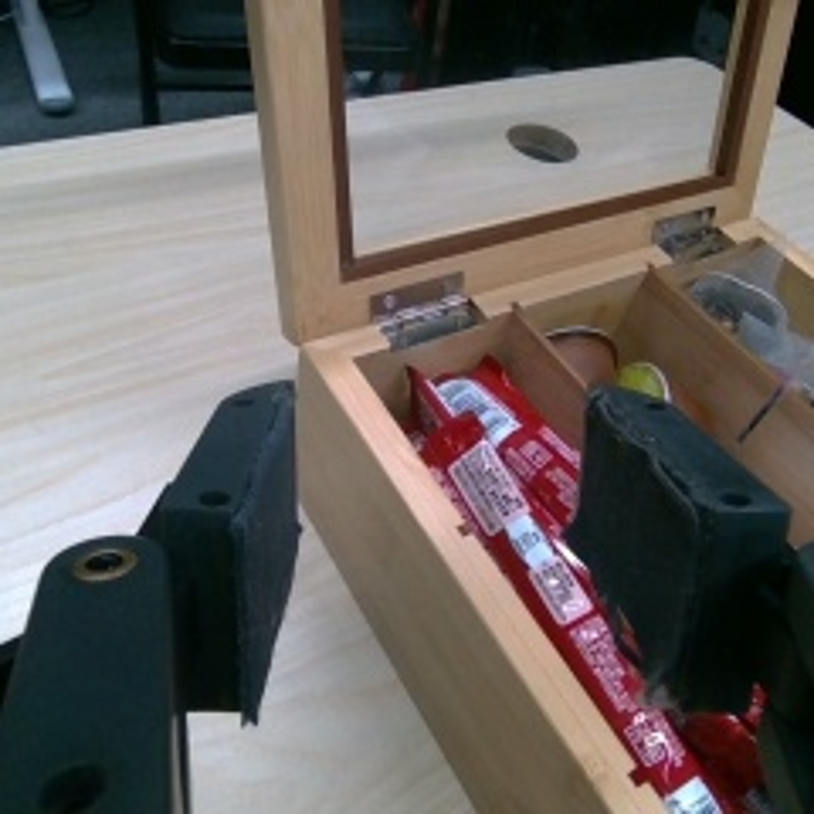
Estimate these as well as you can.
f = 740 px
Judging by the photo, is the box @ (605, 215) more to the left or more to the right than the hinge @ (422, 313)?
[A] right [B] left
[A]
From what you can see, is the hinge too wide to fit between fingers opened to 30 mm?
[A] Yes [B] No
[B]
